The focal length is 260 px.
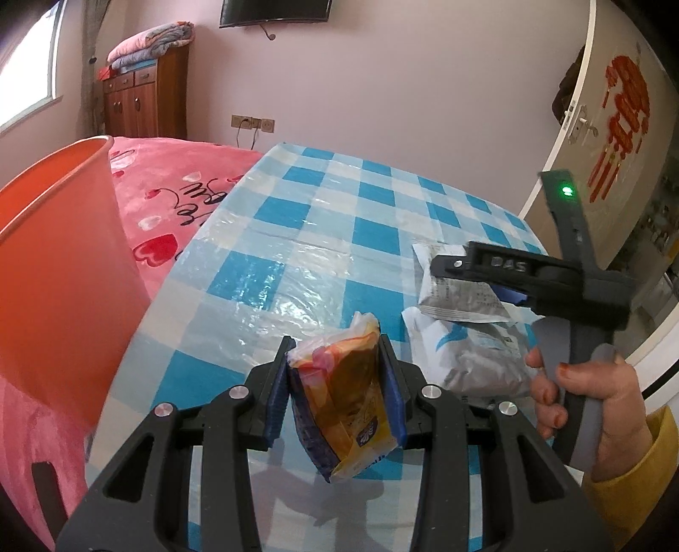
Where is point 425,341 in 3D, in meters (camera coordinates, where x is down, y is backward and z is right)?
(0.048, -0.181, 0.066)

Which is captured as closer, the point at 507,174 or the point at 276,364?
the point at 276,364

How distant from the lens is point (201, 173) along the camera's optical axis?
55.6 cm

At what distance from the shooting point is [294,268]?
0.239 metres

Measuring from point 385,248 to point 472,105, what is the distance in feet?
4.428

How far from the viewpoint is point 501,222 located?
445 millimetres

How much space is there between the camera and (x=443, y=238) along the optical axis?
1.104 feet

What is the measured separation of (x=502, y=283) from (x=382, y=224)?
19.6 cm

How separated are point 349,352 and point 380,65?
1.517 m

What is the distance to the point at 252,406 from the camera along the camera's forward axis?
0.072 meters

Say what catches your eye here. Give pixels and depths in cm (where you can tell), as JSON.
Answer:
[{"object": "crumpled yellow snack wrapper", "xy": [344, 404], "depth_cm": 9.8}, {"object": "blue-checked table", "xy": [297, 238], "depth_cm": 26.9}, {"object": "wooden cabinet", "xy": [144, 102], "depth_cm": 116.6}, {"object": "orange bin", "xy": [55, 272]}, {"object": "door", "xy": [611, 140]}, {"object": "pink bed", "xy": [183, 191], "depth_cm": 49.5}]

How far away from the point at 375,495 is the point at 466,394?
9.0 centimetres

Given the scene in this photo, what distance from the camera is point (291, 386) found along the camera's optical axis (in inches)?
3.88

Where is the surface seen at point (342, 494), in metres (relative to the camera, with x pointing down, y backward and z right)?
(0.132, -0.118, 0.004)

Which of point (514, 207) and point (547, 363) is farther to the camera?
point (514, 207)

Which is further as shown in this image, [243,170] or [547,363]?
[243,170]

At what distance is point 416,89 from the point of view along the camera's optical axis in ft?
3.550

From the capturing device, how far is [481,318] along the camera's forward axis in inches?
7.73
